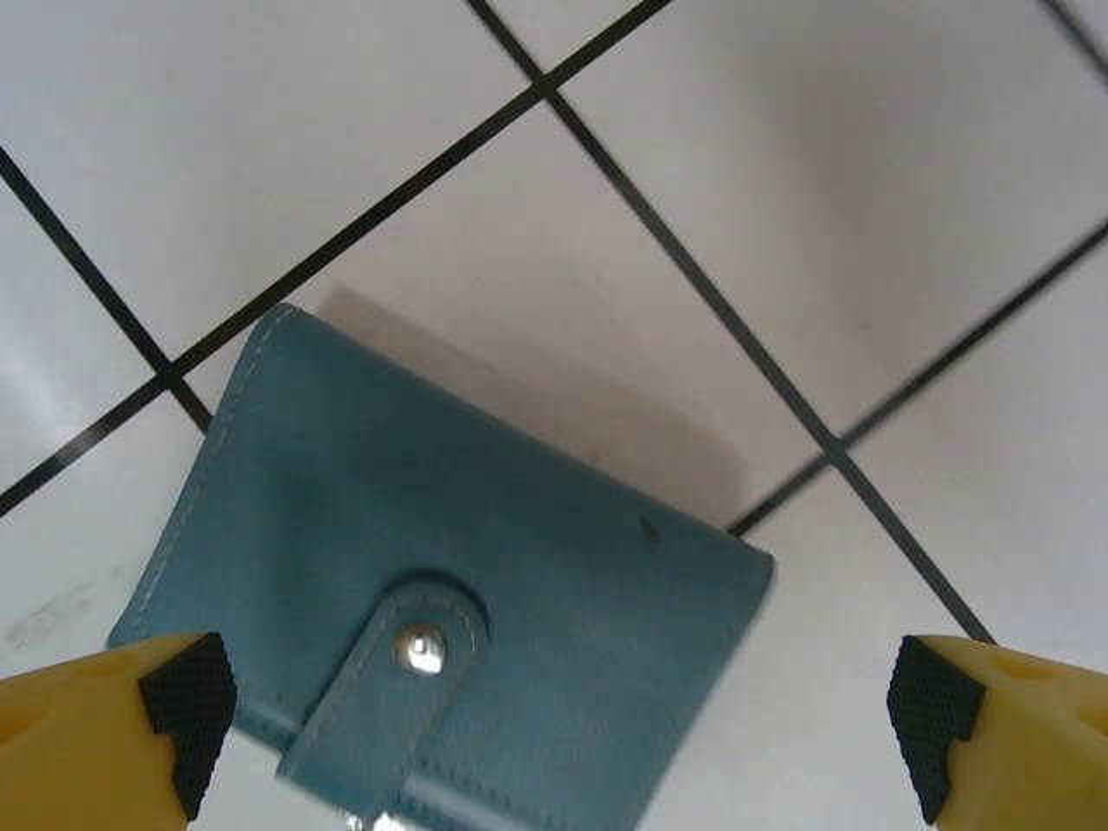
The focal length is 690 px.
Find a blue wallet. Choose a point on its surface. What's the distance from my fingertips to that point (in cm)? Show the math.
Where the fingertips would meet: pixel (561, 668), depth ≈ 9.4 cm
Blue wallet: pixel (478, 636), depth ≈ 12.4 cm
Ahead = object depth - fingertip depth = 12.4 - 9.4 = 3.0 cm
Right of the fingertips ≈ -1.4 cm
Down from the fingertips ≈ 0.5 cm
Total distance = √(ahead² + right² + down²) = √(3.0² + (-1.4)² + 0.5²) = 3.3 cm
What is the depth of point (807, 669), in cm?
14.4
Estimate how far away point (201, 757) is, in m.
0.088
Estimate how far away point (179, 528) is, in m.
0.124
